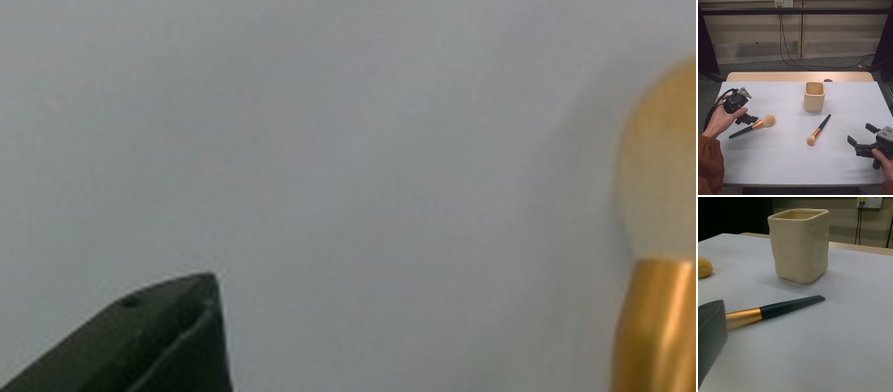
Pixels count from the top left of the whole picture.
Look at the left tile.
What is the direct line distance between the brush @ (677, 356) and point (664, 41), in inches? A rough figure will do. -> approx. 4 in
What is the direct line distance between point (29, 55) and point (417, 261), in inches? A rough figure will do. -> approx. 5 in
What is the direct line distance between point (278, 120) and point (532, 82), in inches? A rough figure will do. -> approx. 3 in
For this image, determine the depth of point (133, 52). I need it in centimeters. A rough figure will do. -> approx. 23 cm
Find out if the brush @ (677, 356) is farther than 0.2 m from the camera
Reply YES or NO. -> NO
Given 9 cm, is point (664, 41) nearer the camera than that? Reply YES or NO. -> NO
